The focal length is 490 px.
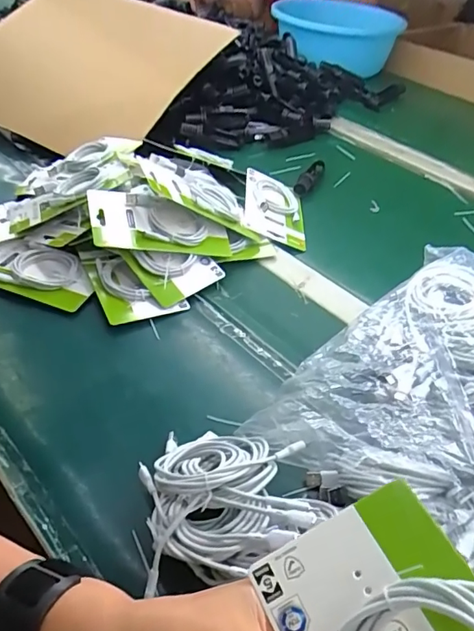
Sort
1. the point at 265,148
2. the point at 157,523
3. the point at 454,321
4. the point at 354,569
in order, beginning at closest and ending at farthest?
the point at 354,569
the point at 157,523
the point at 454,321
the point at 265,148

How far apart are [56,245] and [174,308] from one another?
0.186 metres

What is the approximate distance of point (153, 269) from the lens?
0.631m

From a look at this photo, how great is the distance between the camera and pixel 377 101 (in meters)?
1.127

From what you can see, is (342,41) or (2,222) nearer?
(2,222)

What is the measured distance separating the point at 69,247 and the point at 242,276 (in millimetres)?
230

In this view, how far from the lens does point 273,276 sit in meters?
0.671

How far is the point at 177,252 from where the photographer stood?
2.089 ft

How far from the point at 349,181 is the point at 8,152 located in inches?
23.98

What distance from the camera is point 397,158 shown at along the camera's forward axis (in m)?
0.973

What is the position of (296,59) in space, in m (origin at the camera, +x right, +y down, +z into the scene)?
(0.136, -0.579, 1.145)

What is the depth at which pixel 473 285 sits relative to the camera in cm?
48.8

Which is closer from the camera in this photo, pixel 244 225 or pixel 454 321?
pixel 454 321

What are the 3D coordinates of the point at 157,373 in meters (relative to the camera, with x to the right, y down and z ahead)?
(-0.087, 0.064, 0.544)

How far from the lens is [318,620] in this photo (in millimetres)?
237

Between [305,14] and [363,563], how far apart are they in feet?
4.518

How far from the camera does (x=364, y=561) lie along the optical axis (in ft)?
0.810

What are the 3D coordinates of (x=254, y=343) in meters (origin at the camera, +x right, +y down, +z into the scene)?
(0.021, 0.033, 0.581)

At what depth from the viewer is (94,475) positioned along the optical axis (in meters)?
0.455

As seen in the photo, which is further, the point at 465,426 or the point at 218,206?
the point at 218,206

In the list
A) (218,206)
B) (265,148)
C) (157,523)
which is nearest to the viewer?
(157,523)

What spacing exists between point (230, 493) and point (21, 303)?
40.3cm

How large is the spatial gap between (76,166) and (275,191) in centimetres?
31.4
